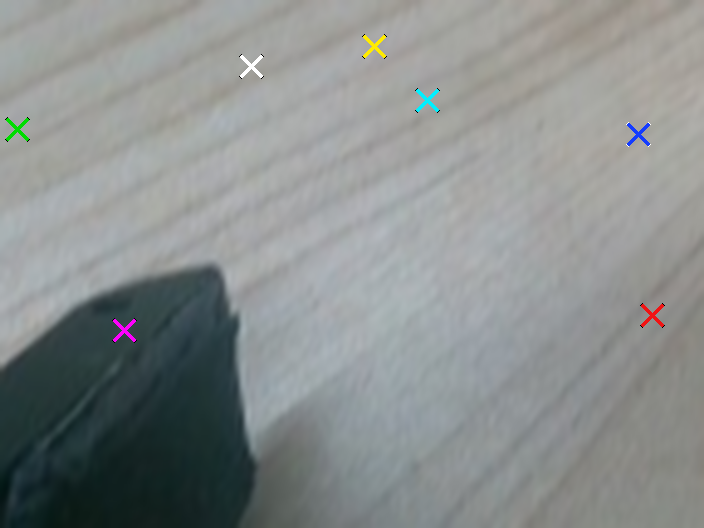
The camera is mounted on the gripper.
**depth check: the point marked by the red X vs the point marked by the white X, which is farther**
the point marked by the white X

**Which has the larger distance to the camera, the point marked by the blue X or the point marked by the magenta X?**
the point marked by the blue X

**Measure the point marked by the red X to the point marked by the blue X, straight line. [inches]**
0.9 inches

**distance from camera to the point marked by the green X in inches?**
5.3 inches

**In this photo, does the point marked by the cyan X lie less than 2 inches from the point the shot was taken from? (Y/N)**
N

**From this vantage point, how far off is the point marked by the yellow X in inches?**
5.2 inches

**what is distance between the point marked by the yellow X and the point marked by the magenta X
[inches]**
2.3 inches

